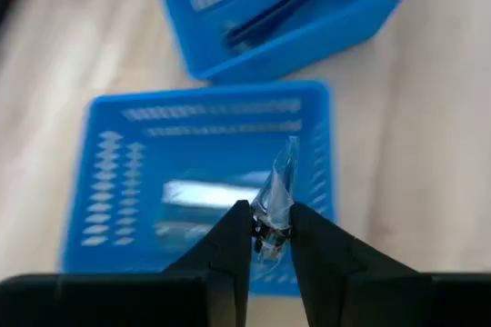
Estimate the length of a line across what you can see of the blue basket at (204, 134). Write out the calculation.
Real span ≈ 15.0 cm
Edge pixels: (77, 187), (331, 167)
Apparent span = √((331 − 77)² + (187 − 167)²) = 255 px
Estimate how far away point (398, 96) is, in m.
0.211
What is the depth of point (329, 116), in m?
0.161
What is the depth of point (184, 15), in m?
0.215
